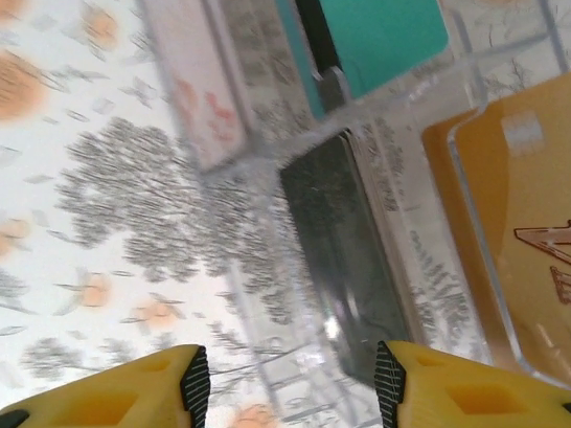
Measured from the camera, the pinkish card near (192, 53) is 0.146 m away.
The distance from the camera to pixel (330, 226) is 0.126 m.
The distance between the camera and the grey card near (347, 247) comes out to 0.123 m.
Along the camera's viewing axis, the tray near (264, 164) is 0.187 m out.
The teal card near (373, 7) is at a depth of 0.112 m.
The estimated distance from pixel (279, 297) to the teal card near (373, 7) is 0.125 m.
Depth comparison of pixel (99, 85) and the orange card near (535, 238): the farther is pixel (99, 85).
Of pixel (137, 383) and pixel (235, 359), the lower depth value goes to pixel (137, 383).
